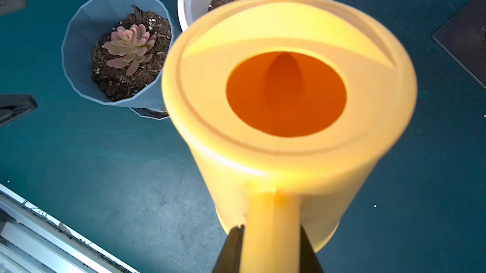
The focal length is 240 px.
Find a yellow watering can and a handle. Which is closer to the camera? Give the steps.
Yellow watering can: at (333, 118), depth ≈ 7.8 cm
Handle: at (270, 250), depth ≈ 5.5 cm
Depths: 5.5 < 7.8
Answer: handle
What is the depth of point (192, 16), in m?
0.27
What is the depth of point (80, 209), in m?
0.38
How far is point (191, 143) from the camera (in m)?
0.07
